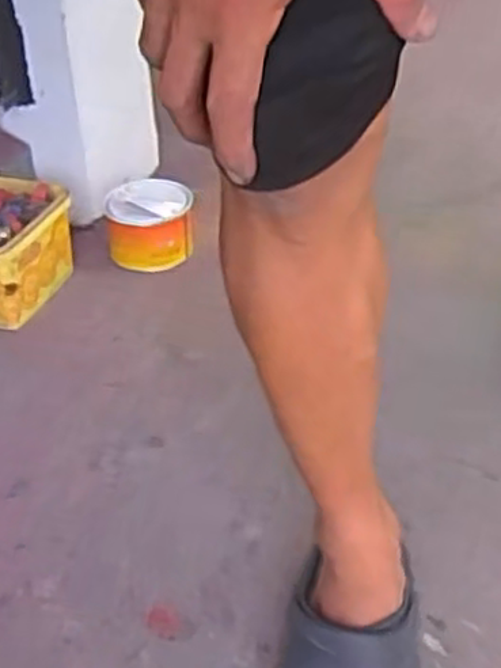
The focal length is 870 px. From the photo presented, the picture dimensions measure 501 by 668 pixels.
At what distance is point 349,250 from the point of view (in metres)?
0.542

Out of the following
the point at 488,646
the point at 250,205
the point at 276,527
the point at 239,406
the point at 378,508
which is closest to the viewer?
the point at 250,205

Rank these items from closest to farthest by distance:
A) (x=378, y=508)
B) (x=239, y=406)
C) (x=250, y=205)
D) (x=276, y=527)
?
(x=250, y=205) → (x=378, y=508) → (x=276, y=527) → (x=239, y=406)

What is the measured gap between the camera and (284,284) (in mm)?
522

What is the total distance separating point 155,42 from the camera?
0.449m

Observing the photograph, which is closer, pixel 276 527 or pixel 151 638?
pixel 151 638

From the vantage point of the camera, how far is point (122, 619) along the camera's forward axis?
76.0cm

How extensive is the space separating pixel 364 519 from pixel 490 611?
19.4 centimetres

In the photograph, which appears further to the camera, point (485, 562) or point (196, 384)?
point (196, 384)

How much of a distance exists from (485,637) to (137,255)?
70.6cm

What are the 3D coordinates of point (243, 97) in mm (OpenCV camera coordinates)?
(-4, -109, 423)

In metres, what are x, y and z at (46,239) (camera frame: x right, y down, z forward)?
(-0.266, -0.122, 1.128)

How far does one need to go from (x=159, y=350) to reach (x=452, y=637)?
512 mm

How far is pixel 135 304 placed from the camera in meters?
1.182

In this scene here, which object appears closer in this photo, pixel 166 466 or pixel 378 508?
pixel 378 508

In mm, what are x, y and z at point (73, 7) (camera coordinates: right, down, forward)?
(-232, -420, 1162)

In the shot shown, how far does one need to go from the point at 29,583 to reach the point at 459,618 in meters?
0.396

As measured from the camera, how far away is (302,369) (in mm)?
560

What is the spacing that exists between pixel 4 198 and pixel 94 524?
483 mm

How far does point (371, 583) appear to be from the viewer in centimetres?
65.7

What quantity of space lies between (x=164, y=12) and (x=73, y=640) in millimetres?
542

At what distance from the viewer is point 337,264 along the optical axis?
1.761 feet

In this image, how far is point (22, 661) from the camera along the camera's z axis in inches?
28.61
